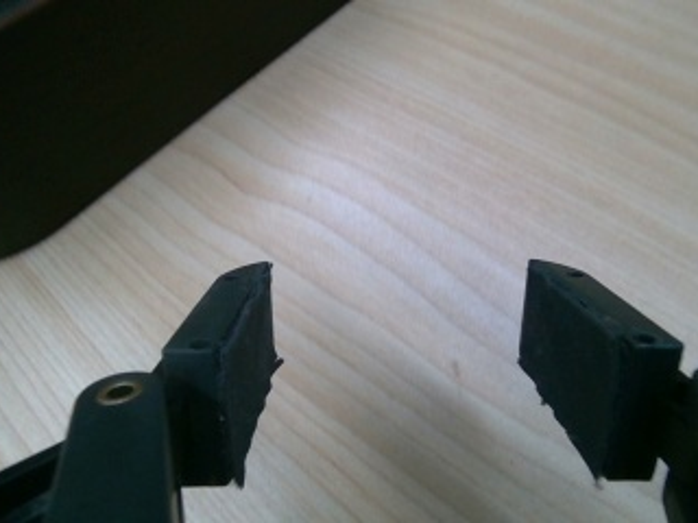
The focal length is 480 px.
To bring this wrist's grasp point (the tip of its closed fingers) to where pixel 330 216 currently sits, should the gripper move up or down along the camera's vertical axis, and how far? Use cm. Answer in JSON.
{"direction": "up", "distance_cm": 2.2}

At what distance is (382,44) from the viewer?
0.662 ft

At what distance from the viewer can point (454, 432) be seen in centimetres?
12.7

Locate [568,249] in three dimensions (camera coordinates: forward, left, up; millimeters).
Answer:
(149, -70, 4)

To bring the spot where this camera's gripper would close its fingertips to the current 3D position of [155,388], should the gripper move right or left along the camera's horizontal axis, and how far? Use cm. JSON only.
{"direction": "left", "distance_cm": 3.7}

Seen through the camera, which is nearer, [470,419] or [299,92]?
[470,419]

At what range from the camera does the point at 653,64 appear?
184 millimetres

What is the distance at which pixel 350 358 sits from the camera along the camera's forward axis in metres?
0.14

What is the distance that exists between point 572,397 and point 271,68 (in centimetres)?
17.5

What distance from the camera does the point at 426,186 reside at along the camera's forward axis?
0.17 meters

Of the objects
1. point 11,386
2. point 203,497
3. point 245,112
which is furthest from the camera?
point 245,112

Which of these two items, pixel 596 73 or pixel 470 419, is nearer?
pixel 470 419

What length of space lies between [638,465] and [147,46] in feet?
0.56

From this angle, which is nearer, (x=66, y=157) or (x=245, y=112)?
(x=66, y=157)

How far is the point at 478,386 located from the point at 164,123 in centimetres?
14.3

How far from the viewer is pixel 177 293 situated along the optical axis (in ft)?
0.51

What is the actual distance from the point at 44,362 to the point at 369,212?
112 millimetres

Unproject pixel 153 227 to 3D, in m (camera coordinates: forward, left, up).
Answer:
(0.167, 0.068, 0.012)

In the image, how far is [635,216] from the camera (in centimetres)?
15.3

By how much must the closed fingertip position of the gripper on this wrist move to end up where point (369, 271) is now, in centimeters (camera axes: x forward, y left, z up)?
(3.9, 0.5, 0.3)

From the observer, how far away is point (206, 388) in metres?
0.07

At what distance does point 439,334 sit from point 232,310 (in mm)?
77

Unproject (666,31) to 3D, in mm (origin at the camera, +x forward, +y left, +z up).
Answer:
(192, -132, 96)

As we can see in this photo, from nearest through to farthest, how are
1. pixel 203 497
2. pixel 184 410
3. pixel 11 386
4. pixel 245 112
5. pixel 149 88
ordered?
pixel 184 410 < pixel 203 497 < pixel 11 386 < pixel 149 88 < pixel 245 112

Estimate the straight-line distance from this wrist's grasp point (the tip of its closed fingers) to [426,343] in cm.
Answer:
3.4

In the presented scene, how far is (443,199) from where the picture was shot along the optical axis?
162 mm

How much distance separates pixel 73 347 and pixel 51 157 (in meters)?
0.06
